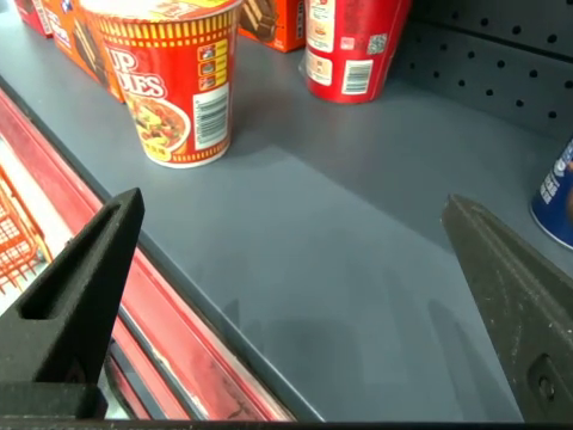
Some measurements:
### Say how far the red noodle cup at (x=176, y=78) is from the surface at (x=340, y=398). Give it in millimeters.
168 mm.

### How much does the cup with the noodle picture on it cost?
Can't tell; no price is visible.

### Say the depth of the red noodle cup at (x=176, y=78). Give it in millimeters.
197 mm.

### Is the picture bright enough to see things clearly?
Yes, the scene is well lit, with only soft shadows on the grey surface.

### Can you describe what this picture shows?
Two dark gripper fingers reach over a grey store shelf holding red cups, orange snack boxes and a partly visible blue container.

